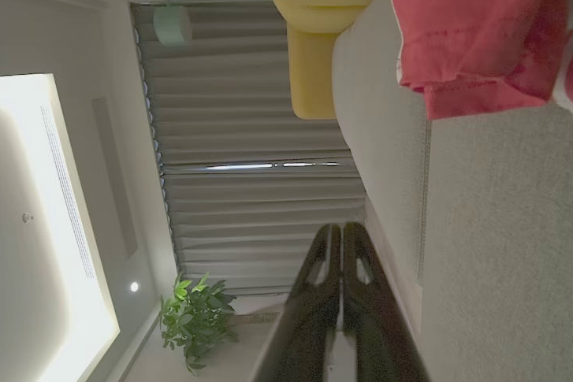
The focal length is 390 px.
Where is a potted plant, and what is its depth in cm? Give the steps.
Location: (195, 312)
Edges: (160, 327), (229, 321)
Apparent size = √((229 - 160)² + (327 - 321)²) = 69 px
Physical size ≈ 57.7 cm
Distance from the camera = focal length · physical size / apparent size = 390 · 57.7 / 69 = 326.1 cm
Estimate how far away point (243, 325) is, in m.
3.635
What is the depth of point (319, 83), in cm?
271.1
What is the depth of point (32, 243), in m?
2.407
